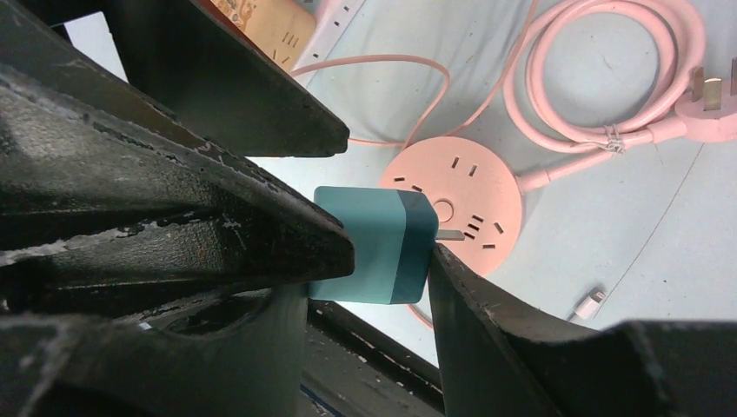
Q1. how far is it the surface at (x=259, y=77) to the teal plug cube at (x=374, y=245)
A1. 7.2 cm

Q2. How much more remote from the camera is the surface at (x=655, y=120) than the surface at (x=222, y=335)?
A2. 15.1 cm

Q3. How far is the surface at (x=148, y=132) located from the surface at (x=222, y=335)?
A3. 3.9 cm

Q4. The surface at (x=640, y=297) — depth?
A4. 23.4 cm

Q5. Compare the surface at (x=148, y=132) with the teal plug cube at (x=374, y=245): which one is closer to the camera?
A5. The surface at (x=148, y=132)

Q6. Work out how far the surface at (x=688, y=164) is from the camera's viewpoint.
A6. 22.0 cm

